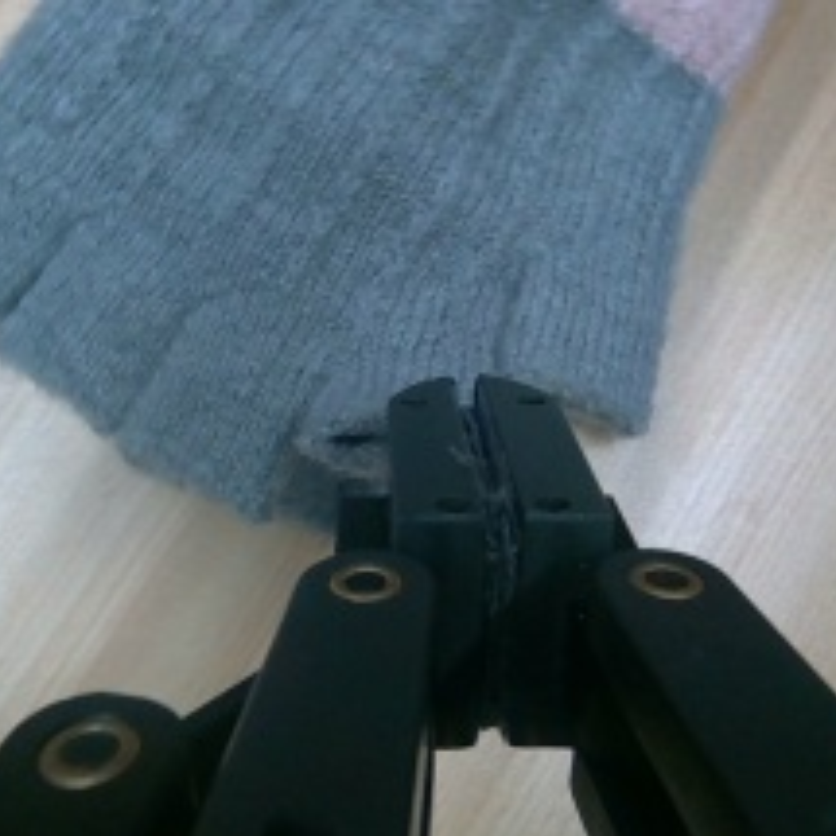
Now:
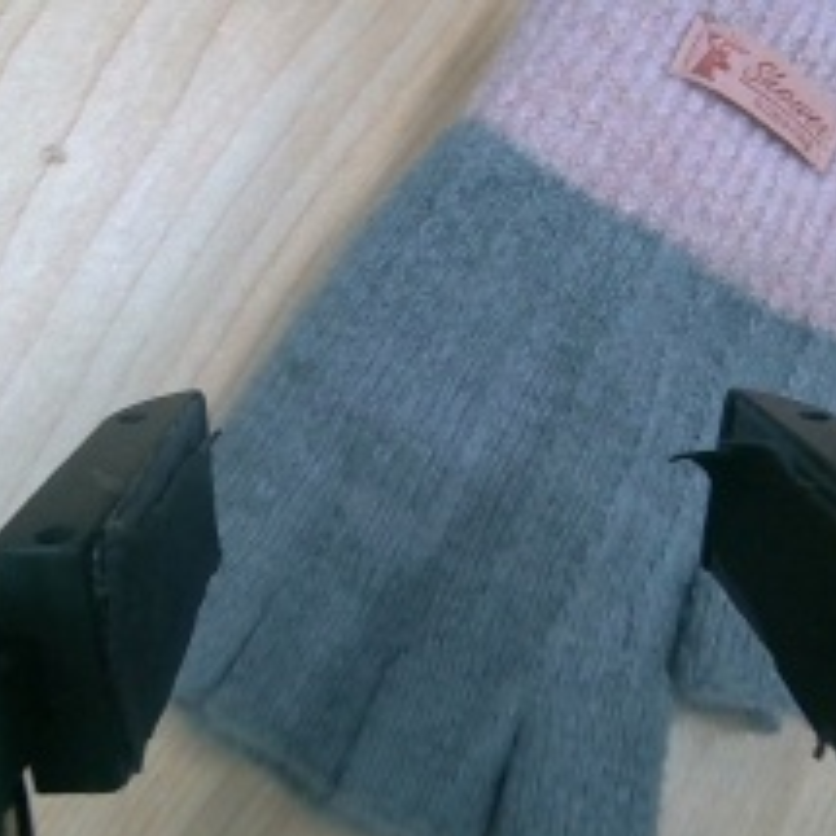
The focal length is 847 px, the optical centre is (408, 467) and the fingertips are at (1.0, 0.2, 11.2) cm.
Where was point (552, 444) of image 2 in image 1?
[389, 99]
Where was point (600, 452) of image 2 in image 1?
[438, 119]
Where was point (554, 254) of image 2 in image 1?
out of view
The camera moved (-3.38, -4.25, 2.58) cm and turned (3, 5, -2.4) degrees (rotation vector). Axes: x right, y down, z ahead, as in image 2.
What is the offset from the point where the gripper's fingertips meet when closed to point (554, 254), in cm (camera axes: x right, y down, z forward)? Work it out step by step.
Same point in image 1: out of view, so can't triangulate
Depth by eye ~ 15.2 cm
Right of the camera = (x - centre x) * depth / focal length = (554 - 408) * 15.2 / 847 = 2.6 cm
Down from the camera = (y - centre y) * depth / focal length = (254 - 467) * 15.2 / 847 = -3.8 cm
Offset = (right, down, depth) - fingertips = (2.6, -3.8, 15.2) - (1.0, 0.2, 11.2) = (1.6, -4.0, 4.0) cm
Between the fingers? no
